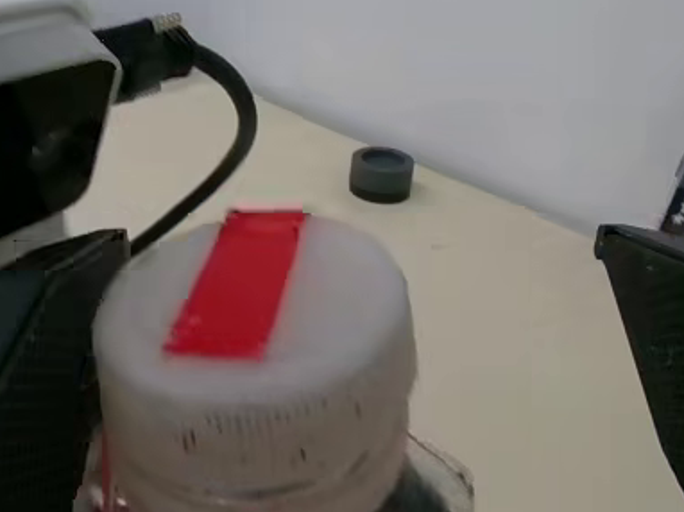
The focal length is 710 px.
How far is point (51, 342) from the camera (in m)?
0.073
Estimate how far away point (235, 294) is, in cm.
8.5
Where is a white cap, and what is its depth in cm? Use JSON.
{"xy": [256, 460], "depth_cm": 7.3}
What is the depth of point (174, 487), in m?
0.076
